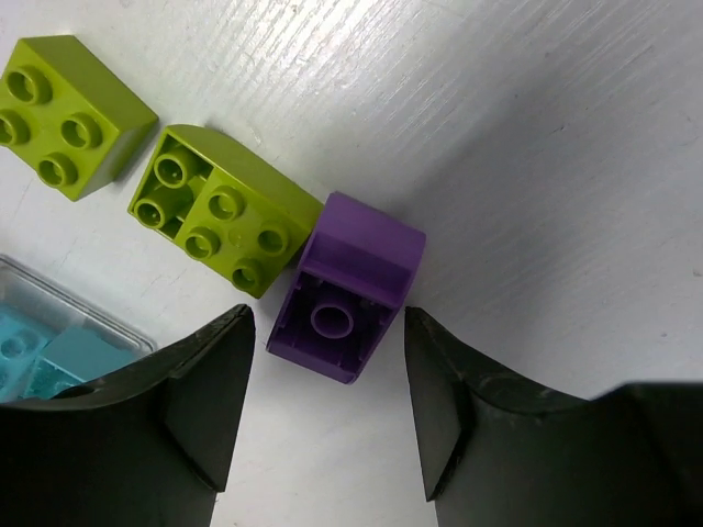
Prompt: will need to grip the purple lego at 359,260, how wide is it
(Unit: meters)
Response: Close to 0.031 m.

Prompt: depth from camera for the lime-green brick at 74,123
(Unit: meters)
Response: The camera is 0.115 m from the lime-green brick at 74,123.

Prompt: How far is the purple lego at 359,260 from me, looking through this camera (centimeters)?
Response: That's 12.4 cm.

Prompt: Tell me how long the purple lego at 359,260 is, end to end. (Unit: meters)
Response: Approximately 0.057 m.

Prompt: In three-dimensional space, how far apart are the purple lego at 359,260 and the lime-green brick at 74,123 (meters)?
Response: About 0.086 m, straight-line.

